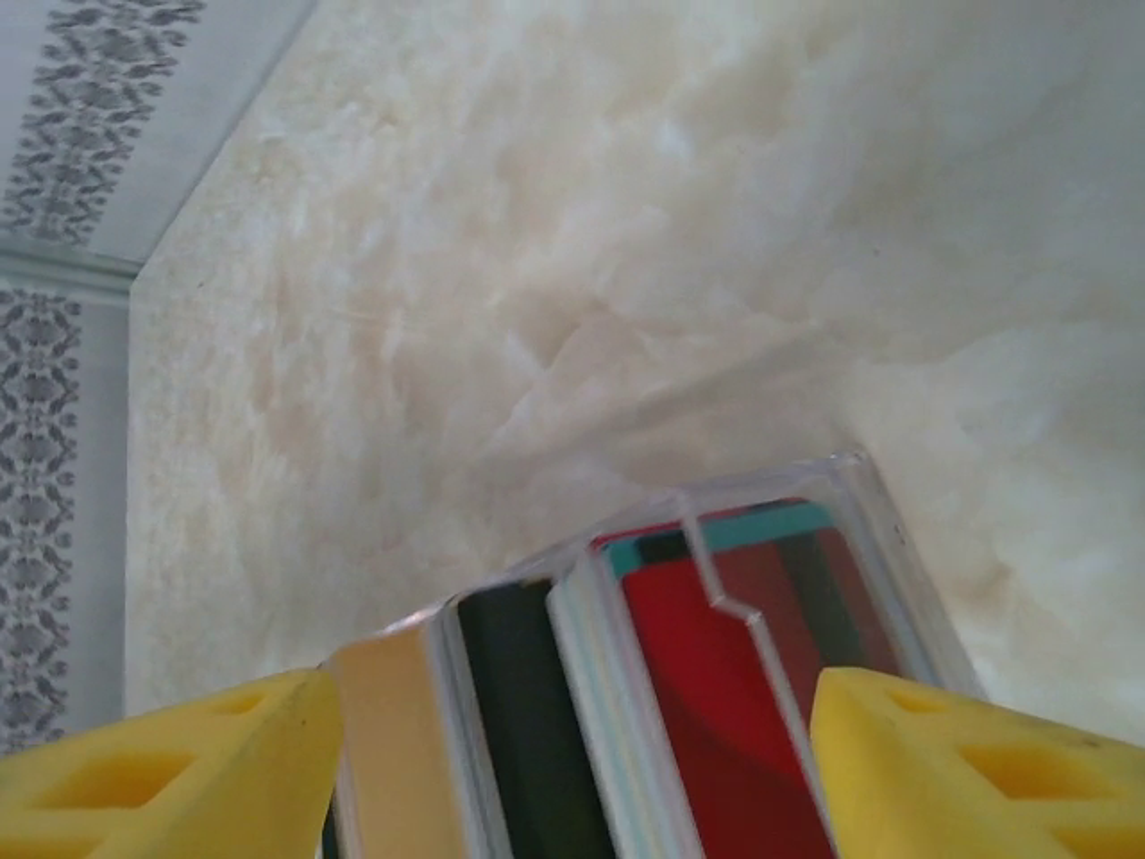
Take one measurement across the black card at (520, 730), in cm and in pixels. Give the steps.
Actual size ≈ 1.9 cm
Opposite edges: (487, 739), (577, 717)
Size in pixels = sqrt((577 - 487)^2 + (739 - 717)^2) = 93 px
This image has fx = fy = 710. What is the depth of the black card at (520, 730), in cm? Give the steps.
Distance = focal length * actual size / size in pixels = 710 * 1.9 / 93 = 14.5 cm
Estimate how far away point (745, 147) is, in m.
0.184
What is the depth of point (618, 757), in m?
0.126
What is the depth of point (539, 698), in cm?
14.0
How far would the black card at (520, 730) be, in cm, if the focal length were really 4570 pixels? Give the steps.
Distance = focal length * actual size / size in pixels = 4570 * 1.9 / 93 = 93.4 cm
